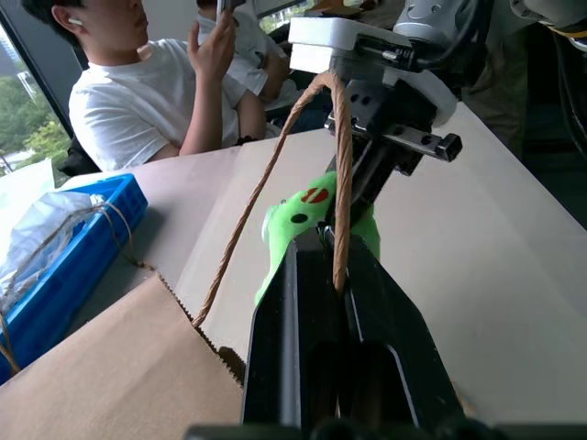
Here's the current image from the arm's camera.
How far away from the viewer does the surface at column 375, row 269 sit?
7.1 centimetres
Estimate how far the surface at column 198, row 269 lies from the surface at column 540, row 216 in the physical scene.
33.5 centimetres
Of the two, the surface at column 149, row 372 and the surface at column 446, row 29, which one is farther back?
the surface at column 446, row 29
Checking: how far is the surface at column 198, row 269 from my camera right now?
39.3 centimetres
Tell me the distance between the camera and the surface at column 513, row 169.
38.7 centimetres
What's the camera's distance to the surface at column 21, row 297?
33.8 centimetres
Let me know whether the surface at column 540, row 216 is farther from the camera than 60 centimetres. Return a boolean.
false
